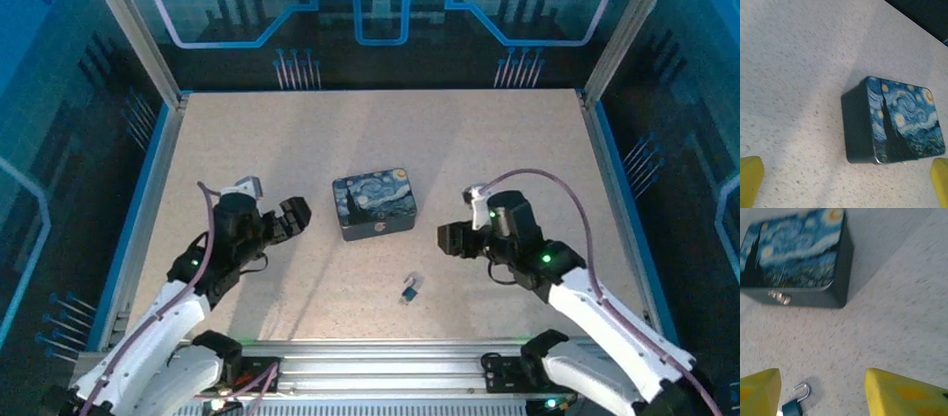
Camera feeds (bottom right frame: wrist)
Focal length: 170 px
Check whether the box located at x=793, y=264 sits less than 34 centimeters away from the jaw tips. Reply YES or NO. YES
